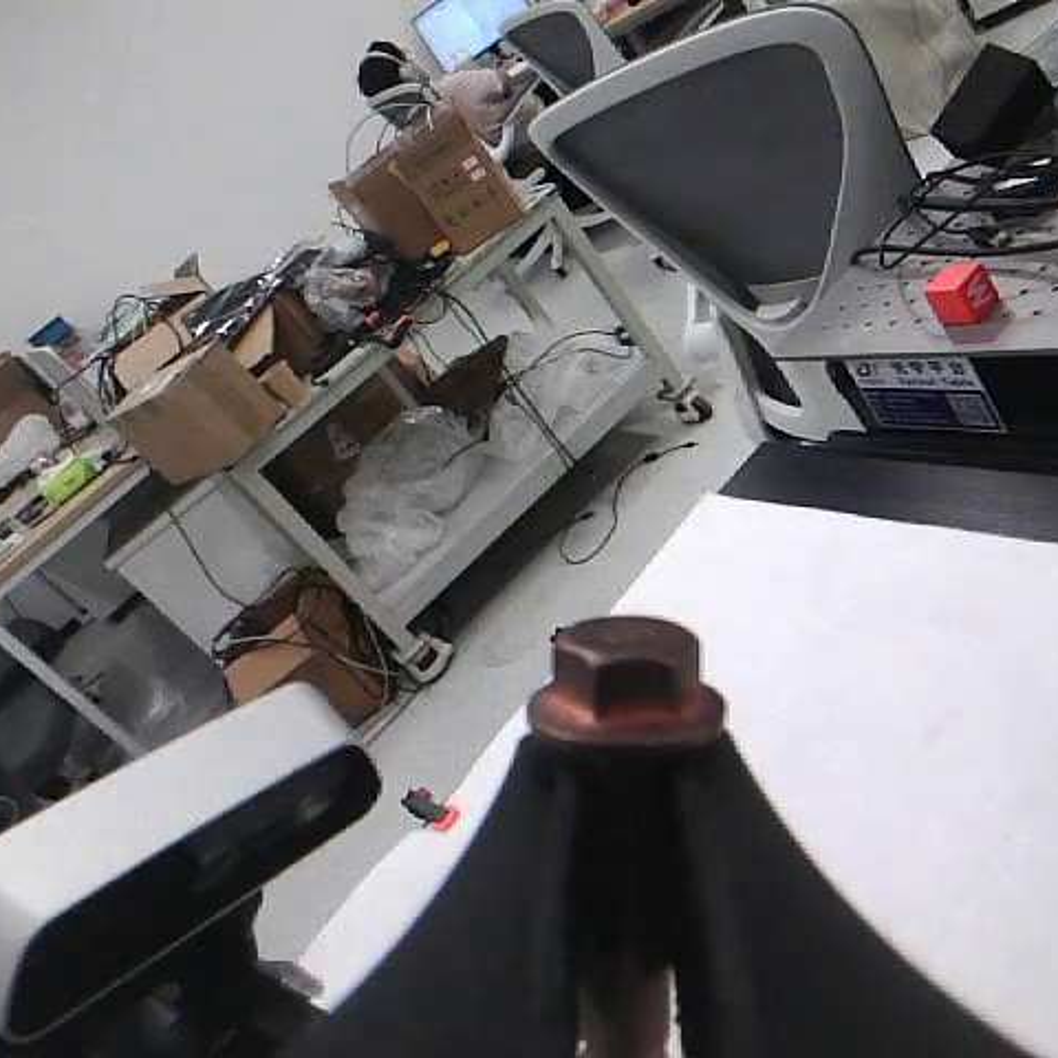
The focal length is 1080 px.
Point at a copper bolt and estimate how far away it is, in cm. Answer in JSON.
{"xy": [622, 688], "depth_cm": 9.8}
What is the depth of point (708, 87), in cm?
108.4
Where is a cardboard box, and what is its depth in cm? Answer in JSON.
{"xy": [201, 413], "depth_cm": 193.3}
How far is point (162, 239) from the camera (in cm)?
333.5
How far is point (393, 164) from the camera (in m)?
2.055
